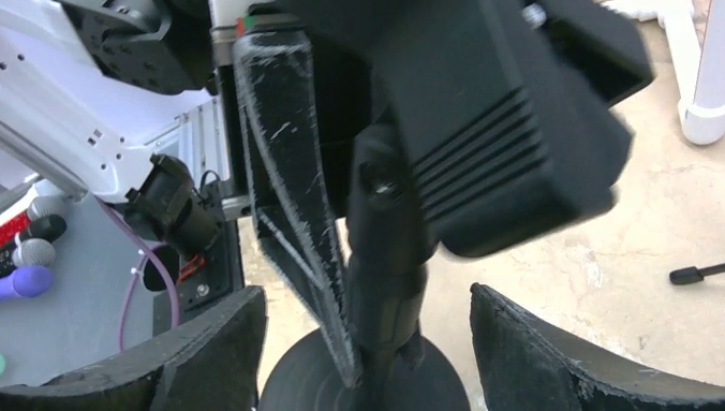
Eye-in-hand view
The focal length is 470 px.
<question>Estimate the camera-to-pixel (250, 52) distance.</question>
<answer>It's roughly 13.8 centimetres from the lens.</answer>
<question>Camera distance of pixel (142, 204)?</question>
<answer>Somewhere near 50.2 centimetres.</answer>
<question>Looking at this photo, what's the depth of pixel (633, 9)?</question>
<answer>52.8 centimetres from the camera.</answer>
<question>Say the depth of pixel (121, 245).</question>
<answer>Its depth is about 69.5 centimetres.</answer>
